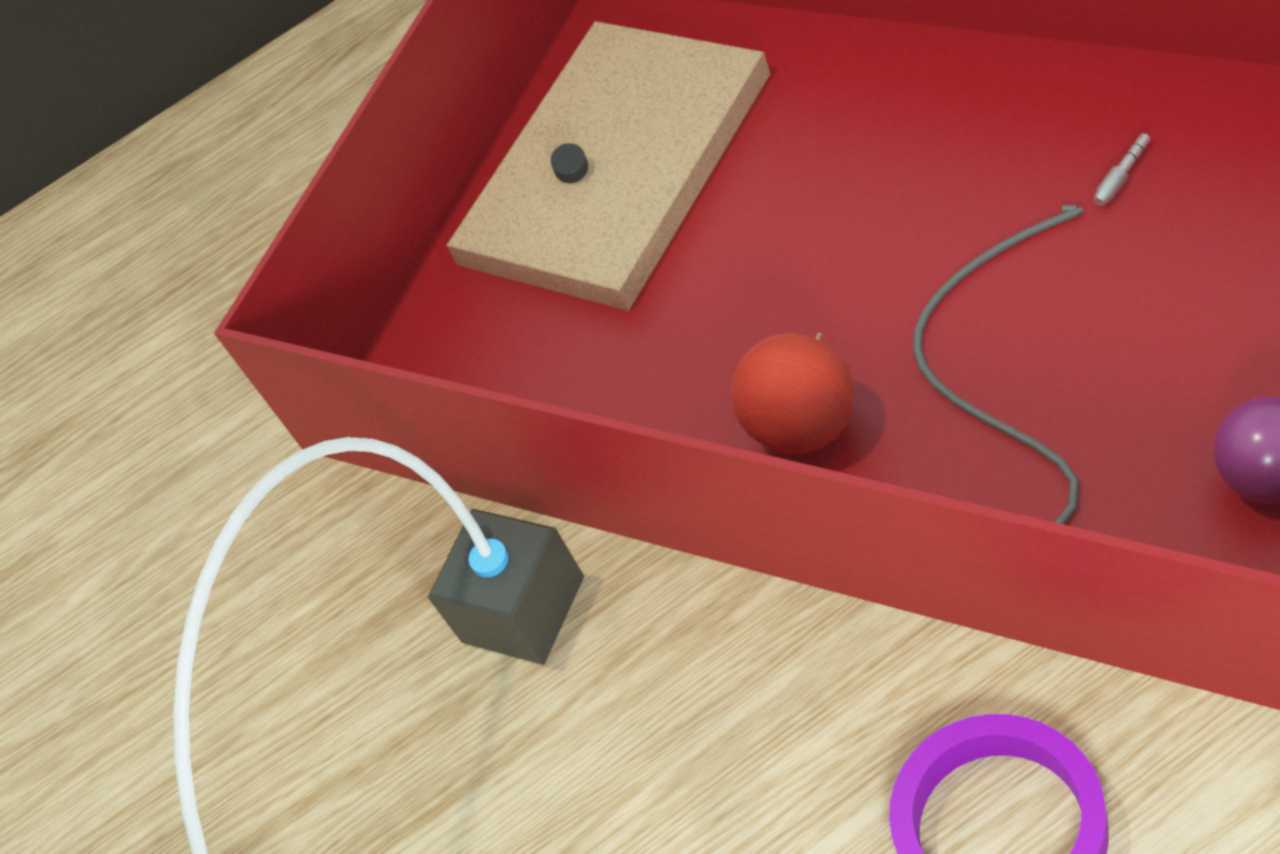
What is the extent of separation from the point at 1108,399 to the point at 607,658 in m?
0.297

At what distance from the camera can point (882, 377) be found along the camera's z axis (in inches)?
39.44

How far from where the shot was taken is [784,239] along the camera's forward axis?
107.6 centimetres

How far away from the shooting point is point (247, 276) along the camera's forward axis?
1.186 metres

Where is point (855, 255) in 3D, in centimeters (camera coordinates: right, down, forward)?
(12.6, -10.0, 105.5)

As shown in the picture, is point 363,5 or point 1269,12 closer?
point 1269,12

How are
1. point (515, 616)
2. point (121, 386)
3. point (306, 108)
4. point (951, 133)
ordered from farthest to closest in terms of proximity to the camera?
point (306, 108), point (121, 386), point (951, 133), point (515, 616)

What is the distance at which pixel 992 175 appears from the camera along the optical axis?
1061 mm

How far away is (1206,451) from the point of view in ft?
3.026

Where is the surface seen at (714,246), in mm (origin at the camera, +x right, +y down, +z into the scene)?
(45, -109, 1088)

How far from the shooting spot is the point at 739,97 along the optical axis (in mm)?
1128

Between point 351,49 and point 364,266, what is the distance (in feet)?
0.847

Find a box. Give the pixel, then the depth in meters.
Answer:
(635, 154), 1.119 meters

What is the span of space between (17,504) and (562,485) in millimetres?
381

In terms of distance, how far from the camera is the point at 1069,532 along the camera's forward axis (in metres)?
0.786

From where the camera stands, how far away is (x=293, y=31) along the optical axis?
1316mm

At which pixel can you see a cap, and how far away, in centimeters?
[569, 163], 111.1 centimeters

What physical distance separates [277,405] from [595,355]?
0.612ft

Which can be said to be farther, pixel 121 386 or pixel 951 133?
pixel 121 386
